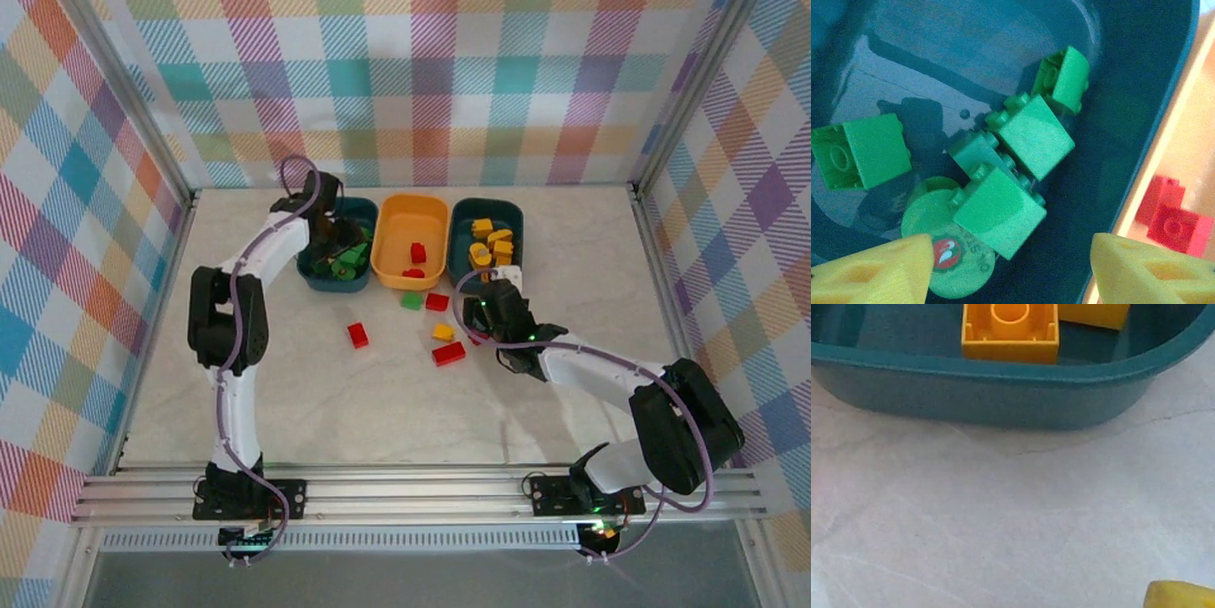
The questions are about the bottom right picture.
is pixel (1169, 430) closer than 13 inches to the camera
Yep.
how far away is pixel (948, 488) from the camera in this shot
In inches, please. A rough figure will do.
8 inches.
What is the distance between the camera and pixel (874, 398)? In inches, please. A rough figure will do.
7 inches.
